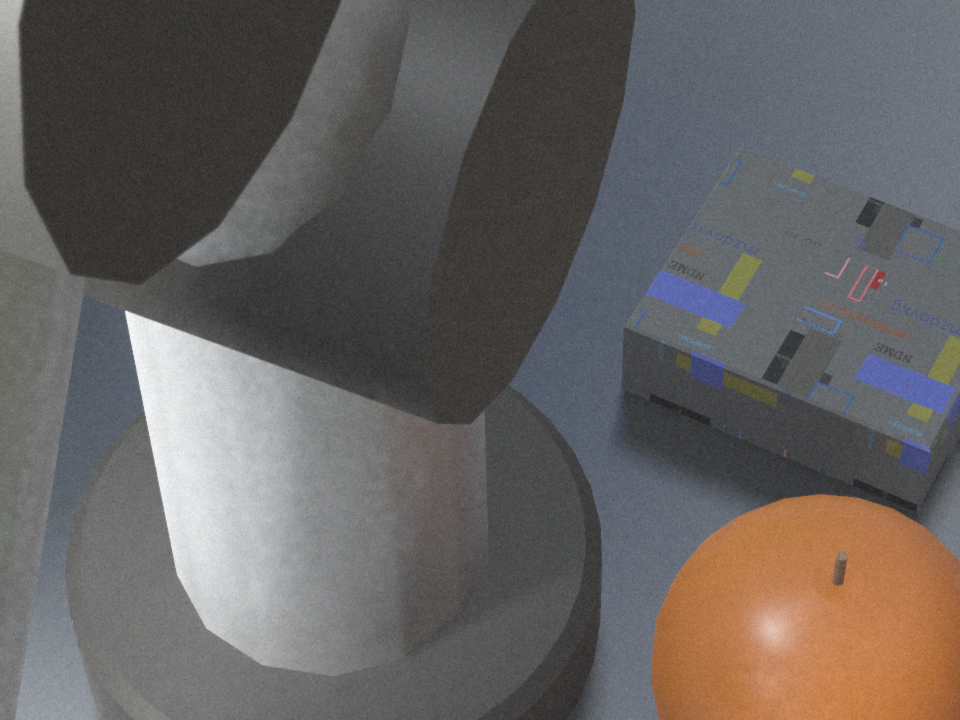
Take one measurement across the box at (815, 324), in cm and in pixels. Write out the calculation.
Physical size ≈ 7.5 cm
Edges: (764, 447), (869, 196)
Size in the image = √((869 − 764)² + (447 − 196)²) = 272 px
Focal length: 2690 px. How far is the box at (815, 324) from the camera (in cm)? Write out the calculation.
Depth = focal length × physical size ÷ size in the image = 2690 × 7.5 ÷ 272 = 74.2 cm
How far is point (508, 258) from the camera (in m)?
0.51
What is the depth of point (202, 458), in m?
0.57
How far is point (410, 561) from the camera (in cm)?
59.8
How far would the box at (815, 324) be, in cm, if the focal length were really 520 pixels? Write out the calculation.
Depth = focal length × physical size ÷ size in the image = 520 × 7.5 ÷ 272 = 14.3 cm
